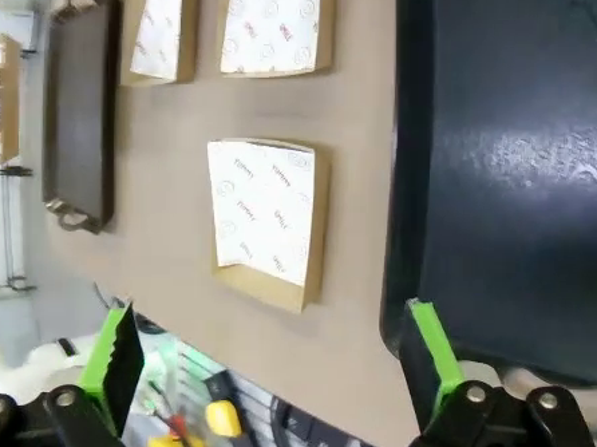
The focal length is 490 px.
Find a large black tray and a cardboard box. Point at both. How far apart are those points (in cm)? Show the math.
Large black tray: pixel (540, 216), depth ~ 27.9 cm
Cardboard box: pixel (268, 184), depth ~ 46.1 cm
Offset across the image ~ 17.5 cm
Depth offset = 46.1 - 27.9 = 18.2 cm
Distance = sqrt(offset across the image**2 + depth offset**2) = sqrt(17.5**2 + 18.2**2) = 25.2 cm
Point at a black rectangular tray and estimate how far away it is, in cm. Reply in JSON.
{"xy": [78, 193], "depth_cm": 80.6}
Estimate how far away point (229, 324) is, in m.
0.519
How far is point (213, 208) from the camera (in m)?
0.481
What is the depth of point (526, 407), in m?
0.084
